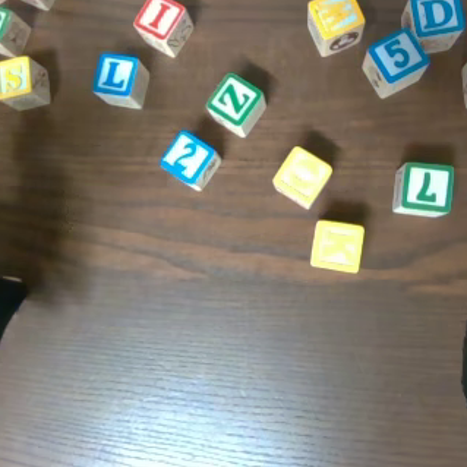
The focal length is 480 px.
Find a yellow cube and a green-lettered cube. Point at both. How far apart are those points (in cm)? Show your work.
Yellow cube: pixel (335, 249), depth ≈ 30.7 cm
Green-lettered cube: pixel (423, 192), depth ≈ 30.0 cm
Difference across the image ≈ 6.5 cm
Depth difference = 30.7 - 30.0 = 0.7 cm
Total distance = √(difference across the image² + depth difference²) = √(6.5² + 0.7²) = 6.5 cm
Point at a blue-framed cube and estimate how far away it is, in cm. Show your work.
Location: (189, 158)
Opposite edges: (178, 179), (203, 142)
Span in pixels = √((203 - 178)² + (179 - 142)²) = 45 px
True span ≈ 3.1 cm
Depth = focal length × true span / span in pixels = 480 × 3.1 / 45 = 33.1 cm
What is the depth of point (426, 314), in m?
0.321
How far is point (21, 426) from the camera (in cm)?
36.6
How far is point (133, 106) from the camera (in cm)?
36.7
